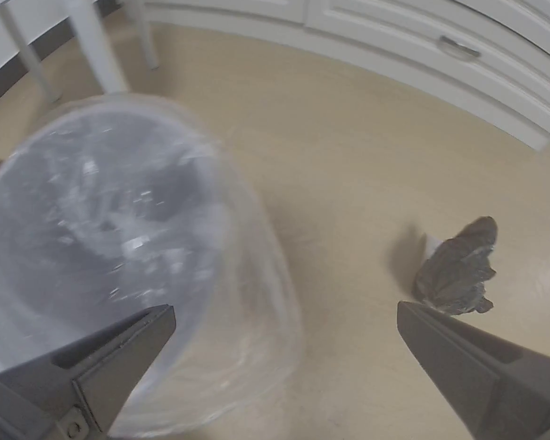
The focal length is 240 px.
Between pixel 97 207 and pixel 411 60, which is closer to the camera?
pixel 97 207

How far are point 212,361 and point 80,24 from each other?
1.441ft

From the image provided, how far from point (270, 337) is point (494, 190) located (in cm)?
55.2

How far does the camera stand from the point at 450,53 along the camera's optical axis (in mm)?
424

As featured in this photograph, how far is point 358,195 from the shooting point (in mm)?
421

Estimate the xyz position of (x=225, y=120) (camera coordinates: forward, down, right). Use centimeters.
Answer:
(48.7, -21.0, -10.6)

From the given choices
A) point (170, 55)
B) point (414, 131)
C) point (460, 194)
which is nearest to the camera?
point (460, 194)

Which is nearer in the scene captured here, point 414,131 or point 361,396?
point 361,396

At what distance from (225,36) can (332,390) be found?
0.92 metres

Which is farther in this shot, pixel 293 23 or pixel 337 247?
pixel 293 23

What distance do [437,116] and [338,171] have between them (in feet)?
1.15

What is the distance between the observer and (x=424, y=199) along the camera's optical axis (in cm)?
42.0

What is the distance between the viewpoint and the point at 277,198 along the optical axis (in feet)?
1.36

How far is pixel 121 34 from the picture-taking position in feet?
2.19

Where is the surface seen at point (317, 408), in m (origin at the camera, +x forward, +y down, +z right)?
(0.290, 0.257, 0.055)

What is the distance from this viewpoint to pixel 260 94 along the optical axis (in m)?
0.52

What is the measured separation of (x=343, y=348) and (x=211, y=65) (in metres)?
0.70

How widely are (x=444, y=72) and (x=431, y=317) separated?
679mm

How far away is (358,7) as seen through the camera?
433 millimetres

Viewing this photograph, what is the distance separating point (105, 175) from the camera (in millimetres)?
183

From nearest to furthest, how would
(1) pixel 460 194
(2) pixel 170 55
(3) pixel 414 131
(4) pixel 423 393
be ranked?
(4) pixel 423 393
(1) pixel 460 194
(3) pixel 414 131
(2) pixel 170 55

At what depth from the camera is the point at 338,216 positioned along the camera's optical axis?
0.40 metres

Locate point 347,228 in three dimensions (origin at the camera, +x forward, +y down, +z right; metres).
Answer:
(0.395, 0.016, 0.120)
